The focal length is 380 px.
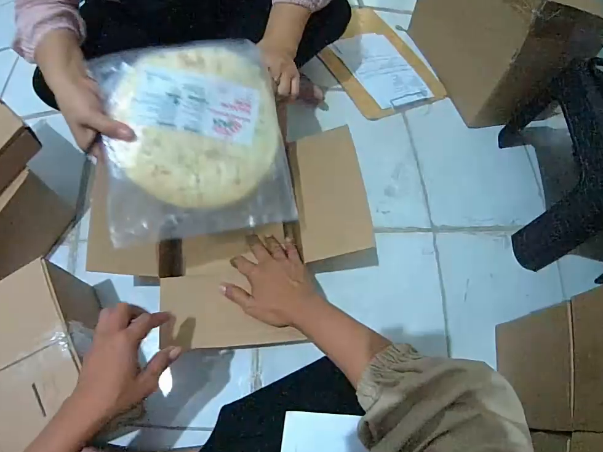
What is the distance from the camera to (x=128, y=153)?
0.371 m

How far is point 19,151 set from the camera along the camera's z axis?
0.407 meters

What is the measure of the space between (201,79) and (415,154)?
45.9cm

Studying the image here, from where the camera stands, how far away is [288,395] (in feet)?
1.402

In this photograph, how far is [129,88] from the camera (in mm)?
365

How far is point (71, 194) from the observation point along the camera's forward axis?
0.589 m

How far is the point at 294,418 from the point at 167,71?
41.0cm

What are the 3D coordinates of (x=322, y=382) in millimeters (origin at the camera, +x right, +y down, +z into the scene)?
(30, 183, 423)

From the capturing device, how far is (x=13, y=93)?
0.660m

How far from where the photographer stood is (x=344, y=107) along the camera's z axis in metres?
0.724

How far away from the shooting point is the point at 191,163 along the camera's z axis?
0.404 m

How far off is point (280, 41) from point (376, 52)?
1.156ft

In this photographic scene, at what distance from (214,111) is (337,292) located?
1.091 feet

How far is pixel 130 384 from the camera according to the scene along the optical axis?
29.1cm

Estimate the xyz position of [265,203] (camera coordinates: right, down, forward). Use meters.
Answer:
(-0.044, -0.027, 0.459)

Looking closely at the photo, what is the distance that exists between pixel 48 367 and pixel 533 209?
0.865 meters

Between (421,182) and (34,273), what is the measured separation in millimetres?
640

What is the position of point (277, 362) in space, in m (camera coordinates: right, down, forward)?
(-0.030, 0.204, 0.545)
